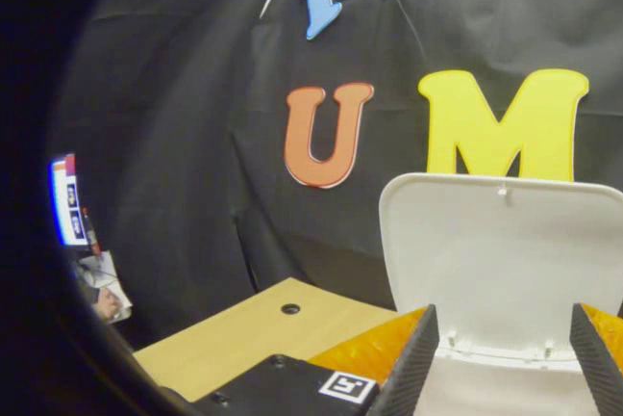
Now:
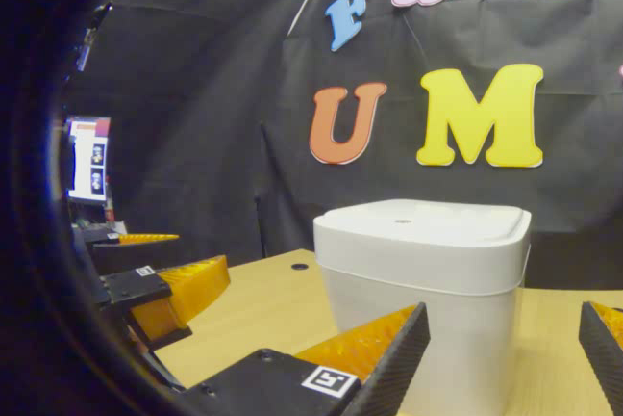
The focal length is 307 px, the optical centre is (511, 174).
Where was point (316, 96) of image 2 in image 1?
[289, 98]
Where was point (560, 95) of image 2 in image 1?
[608, 117]
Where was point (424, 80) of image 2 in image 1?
[423, 83]
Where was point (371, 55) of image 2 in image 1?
[354, 46]
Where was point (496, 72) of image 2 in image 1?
[523, 79]
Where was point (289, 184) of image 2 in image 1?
[267, 207]
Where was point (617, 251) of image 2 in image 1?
out of view
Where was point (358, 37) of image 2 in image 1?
[337, 21]
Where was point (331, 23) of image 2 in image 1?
[306, 5]
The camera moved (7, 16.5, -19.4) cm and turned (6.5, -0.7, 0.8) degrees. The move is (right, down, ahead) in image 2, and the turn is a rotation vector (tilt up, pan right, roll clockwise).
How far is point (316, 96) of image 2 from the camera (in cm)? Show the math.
In image 1: (289, 98)
Lens distortion: too large to triangulate
Estimated depth ~ 92.3 cm
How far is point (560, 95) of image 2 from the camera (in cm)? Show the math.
In image 1: (608, 117)
Lens distortion: too large to triangulate
Estimated depth ~ 76.4 cm
